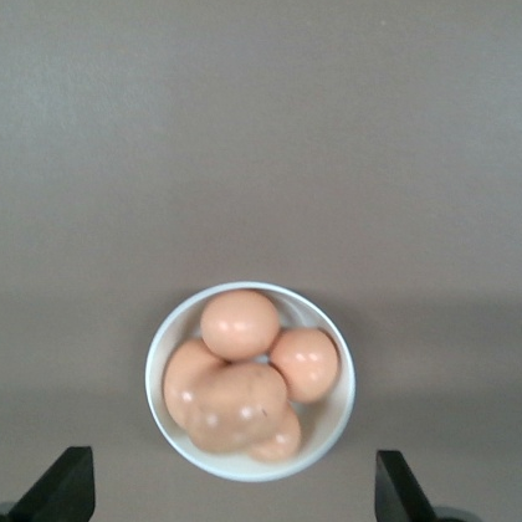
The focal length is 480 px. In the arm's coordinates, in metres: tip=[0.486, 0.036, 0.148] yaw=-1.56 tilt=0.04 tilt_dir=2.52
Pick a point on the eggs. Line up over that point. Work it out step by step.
Eggs: pixel (241, 383)
Where the gripper would land: (251, 377)
Offset right in the picture ≈ -0.005 m
Offset up in the picture ≈ -0.003 m
Picture right, in the arm's axes = (cos(yaw), sin(yaw)) = (cos(-1.56), sin(-1.56)) = (0.011, -1.000)
Picture up, in the arm's axes = (-sin(yaw), cos(yaw)) = (1.000, 0.011)
Move = offset right × picture right + offset up × picture up = -0.005 × (0.011, -1.000) + (-0.003) × (1.000, 0.011) = (-0.003, 0.005) m
Goal = tip + move = (0.486, 0.036) + (-0.003, 0.005) = (0.483, 0.041) m
Distance to move = √((-0.003)² + 0.005²) = 0.006 m
Lined up already (within 0.02 m)? 0.006 < 0.02, so yes
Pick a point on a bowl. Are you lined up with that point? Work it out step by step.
Bowl: pixel (341, 413)
Where the gripper would land: (251, 377)
Offset right in the picture ≈ 0.051 m
Offset up in the picture ≈ -0.033 m
Picture right, in the arm's axes = (cos(yaw), sin(yaw)) = (cos(-1.56), sin(-1.56)) = (0.011, -1.000)
Picture up, in the arm's axes = (-sin(yaw), cos(yaw)) = (1.000, 0.011)
Move = offset right × picture right + offset up × picture up = 0.051 × (0.011, -1.000) + (-0.033) × (1.000, 0.011) = (-0.032, -0.051) m
Goal = tip + move = (0.486, 0.036) + (-0.032, -0.051) = (0.454, -0.015) m
Distance to move = √((-0.032)² + (-0.051)²) = 0.060 m
Lined up (within 0.02 m)? 0.060 ≥ 0.02, so no
